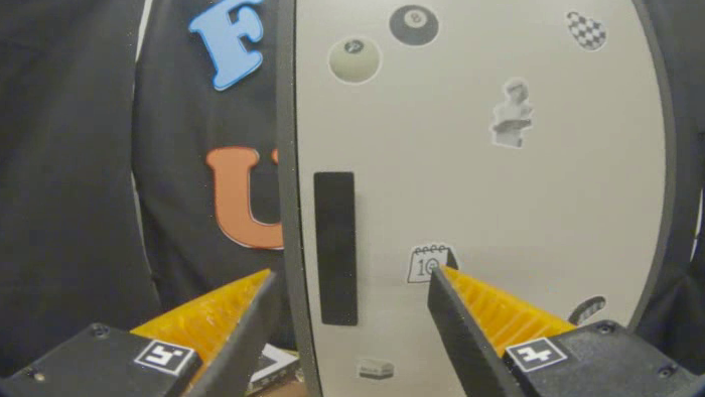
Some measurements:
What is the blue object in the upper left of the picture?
It is a blue letter F.

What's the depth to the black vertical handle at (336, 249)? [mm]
It's about 282 mm away.

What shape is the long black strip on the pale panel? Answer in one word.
Rectangular

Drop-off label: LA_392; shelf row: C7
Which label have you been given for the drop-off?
LA_392

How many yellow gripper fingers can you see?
There are two yellow gripper fingers.

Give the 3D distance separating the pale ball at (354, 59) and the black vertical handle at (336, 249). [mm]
approx 186 mm

